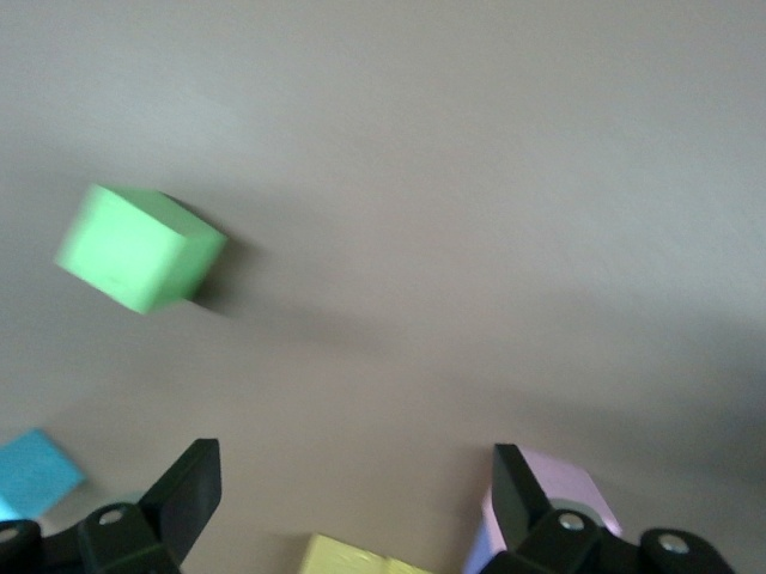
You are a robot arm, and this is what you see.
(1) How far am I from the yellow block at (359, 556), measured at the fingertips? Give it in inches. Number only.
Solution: 10.0
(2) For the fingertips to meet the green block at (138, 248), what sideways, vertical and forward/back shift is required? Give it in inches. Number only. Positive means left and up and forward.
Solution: [5.7, 3.1, 5.2]
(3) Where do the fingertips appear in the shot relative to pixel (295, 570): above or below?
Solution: above
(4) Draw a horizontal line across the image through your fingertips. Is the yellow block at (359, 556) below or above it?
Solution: below
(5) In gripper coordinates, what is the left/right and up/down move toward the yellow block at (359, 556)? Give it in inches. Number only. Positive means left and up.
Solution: [0.5, -6.6]
